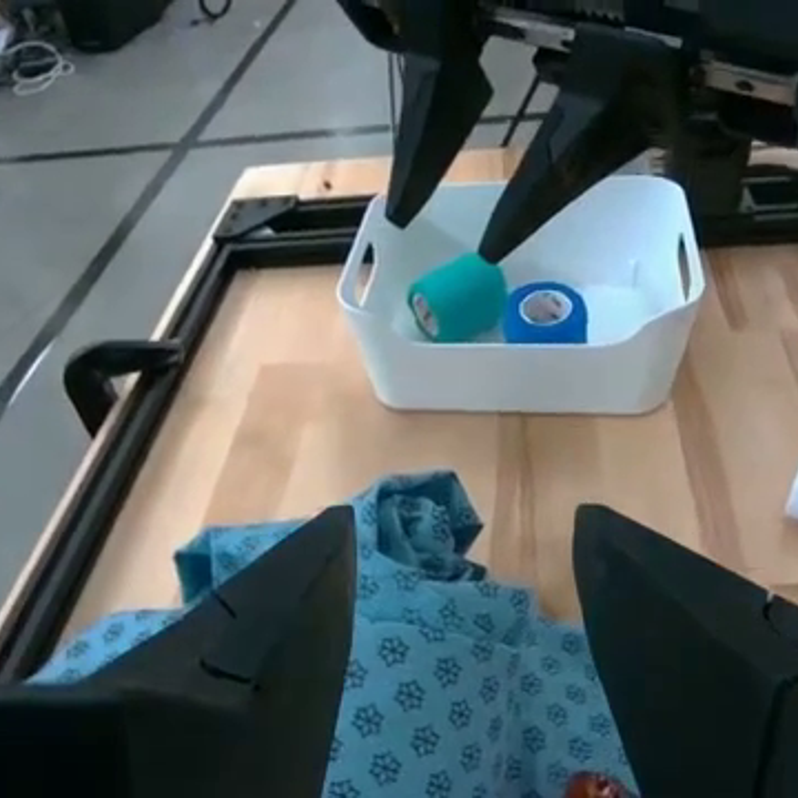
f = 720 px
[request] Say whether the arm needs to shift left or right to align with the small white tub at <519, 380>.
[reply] It's right for the small white tub at <519, 380>.
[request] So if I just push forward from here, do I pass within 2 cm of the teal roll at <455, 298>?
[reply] Nope.
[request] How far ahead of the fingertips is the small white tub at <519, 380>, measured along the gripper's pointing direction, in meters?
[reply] Close to 0.286 m.
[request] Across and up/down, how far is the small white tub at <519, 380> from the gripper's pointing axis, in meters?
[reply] Shift 0.054 m to the right and 0.068 m down.
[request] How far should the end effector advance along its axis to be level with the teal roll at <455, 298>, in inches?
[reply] Estimated 13.5 in.
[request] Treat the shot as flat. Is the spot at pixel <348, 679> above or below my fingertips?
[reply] The spot at pixel <348, 679> appears below the fingertips in the shot.
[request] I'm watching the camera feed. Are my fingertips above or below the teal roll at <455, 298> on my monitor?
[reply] The fingertips appear below the teal roll at <455, 298> in the 2D image.
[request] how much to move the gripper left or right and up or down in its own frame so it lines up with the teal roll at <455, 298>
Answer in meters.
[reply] The alignment correction needed for the teal roll at <455, 298> in the gripper's own frame is 0.021 m to the right and 0.034 m down.
